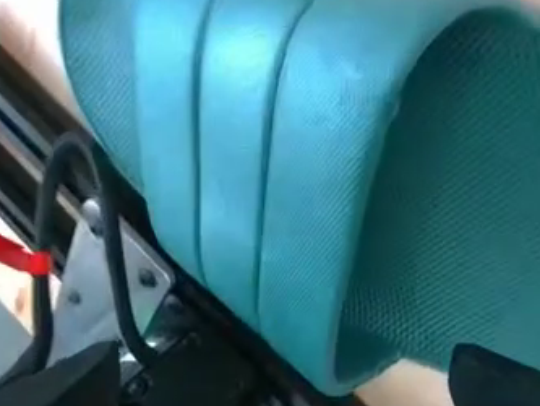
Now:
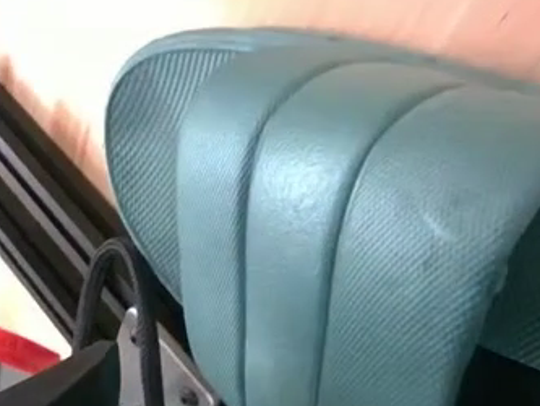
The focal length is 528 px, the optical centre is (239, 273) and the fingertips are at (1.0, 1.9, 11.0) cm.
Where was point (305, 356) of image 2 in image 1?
[250, 197]
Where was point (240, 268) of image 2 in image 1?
[195, 131]
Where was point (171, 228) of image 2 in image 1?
[128, 113]
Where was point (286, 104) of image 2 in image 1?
out of view
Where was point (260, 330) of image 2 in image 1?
[212, 187]
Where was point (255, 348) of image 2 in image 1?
[208, 204]
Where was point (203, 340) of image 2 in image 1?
[163, 207]
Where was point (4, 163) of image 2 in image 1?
out of view
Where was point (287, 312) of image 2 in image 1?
[236, 163]
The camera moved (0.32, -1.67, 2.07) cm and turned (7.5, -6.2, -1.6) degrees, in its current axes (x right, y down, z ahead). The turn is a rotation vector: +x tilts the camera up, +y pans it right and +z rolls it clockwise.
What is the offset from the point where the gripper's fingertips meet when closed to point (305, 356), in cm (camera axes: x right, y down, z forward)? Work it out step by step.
In image 1: (250, 197)
Lens distortion: small
Without the rotation = (250, 197) rotated by (-7.5, 6.2, 1.6) degrees = (308, 267)
Disparity in y = 267 - 356 = -89 px
Pixels from centre = 267 - 273 = -6 px
Depth = (focal length * move down - pixels from centre * move ahead) / disparity = (528 * (-1.67) - (-6) * 2.07) / (-89) = (-881.76 - (-12.42)) / (-89) = -869.34 / (-89) = 9.8 cm
Right of the camera = (x - centre x) * depth / focal length = (305 - 239) * 9.8 / 528 = 1.2 cm
Down from the camera = (y - centre y) * depth / focal length = (356 - 273) * 9.8 / 528 = 1.5 cm
Offset = (right, down, depth) - fingertips = (1.2, 1.5, 9.8) - (1.0, 1.9, 11.0) = (0.2, -0.4, -1.2) cm
If I closed now, would that point be between the fingertips? yes
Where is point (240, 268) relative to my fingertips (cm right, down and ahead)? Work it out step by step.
In image 1: (195, 131)
Lens distortion: small
Without the rotation = (195, 131) rotated by (-7.5, 6.2, 1.6) degrees = (256, 203)
Disparity in y = 203 - 268 = -65 px
Pixels from centre = 203 - 273 = -70 px
Depth = (focal length * move down - pixels from centre * move ahead) / disparity = (528 * (-1.67) - (-70) * 2.07) / (-65) = (-881.76 - (-144.9)) / (-65) = -736.86 / (-65) = 11.3 cm
Right of the camera = (x - centre x) * depth / focal length = (240 - 239) * 11.3 / 528 = 0.0 cm
Down from the camera = (y - centre y) * depth / focal length = (268 - 273) * 11.3 / 528 = -0.1 cm
Offset = (right, down, depth) - fingertips = (0.0, -0.1, 11.3) - (1.0, 1.9, 11.0) = (-1.0, -2.0, 0.3) cm
If I closed now, would that point be between the fingertips? maybe
